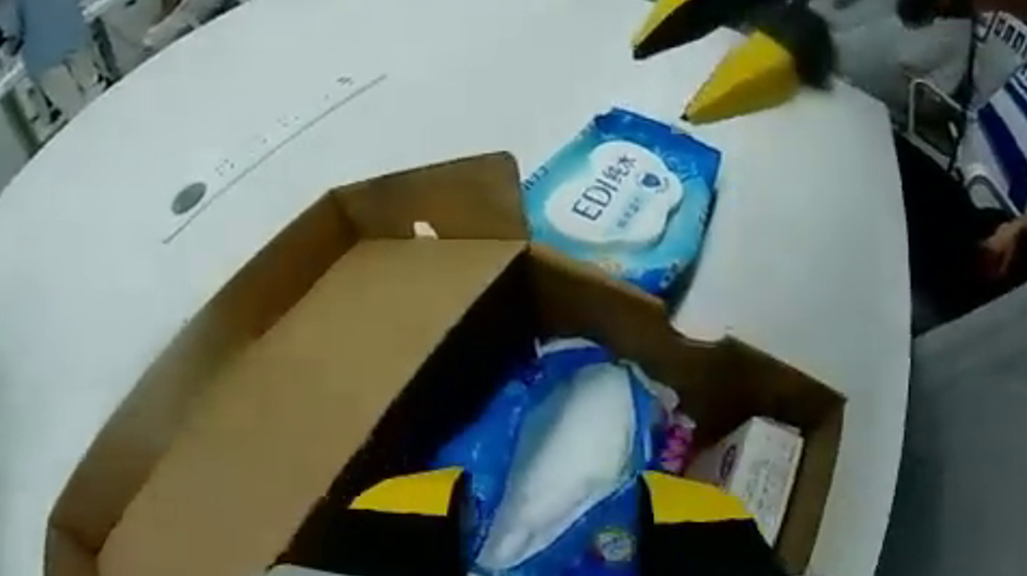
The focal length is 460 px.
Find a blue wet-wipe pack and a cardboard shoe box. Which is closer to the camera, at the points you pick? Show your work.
Blue wet-wipe pack: at (622, 199), depth ≈ 28.8 cm
Cardboard shoe box: at (363, 337), depth ≈ 18.1 cm
Compare the depths: 18.1 < 28.8
Closer: cardboard shoe box
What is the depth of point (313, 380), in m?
0.17
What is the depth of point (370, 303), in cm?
20.4
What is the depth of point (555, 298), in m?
0.20
